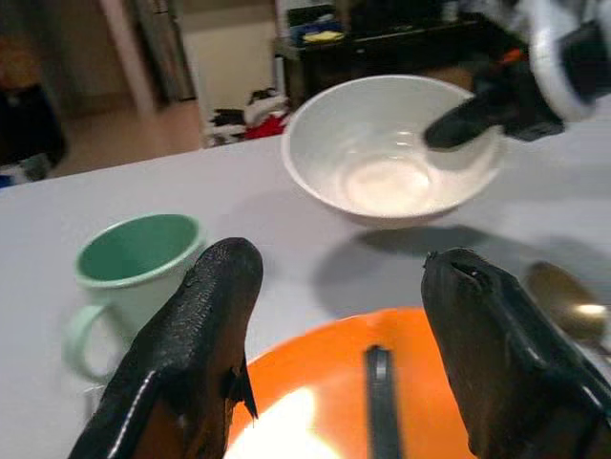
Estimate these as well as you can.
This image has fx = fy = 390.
Depth comparison of pixel (339, 239) and pixel (299, 375): the farther is pixel (339, 239).
For pixel (492, 94) versus pixel (434, 122), the deeper object is pixel (434, 122).
The actual distance between pixel (339, 239) and pixel (434, 122) is close to 0.135 metres.
From the lens, pixel (576, 271) is about 0.299 metres away.
From where the picture was taken, pixel (442, 336) is about 0.089 metres away.
The camera is separated from pixel (526, 129) by 0.255 metres.
Straight-line distance, pixel (442, 336) to pixel (576, 271): 0.274 metres.
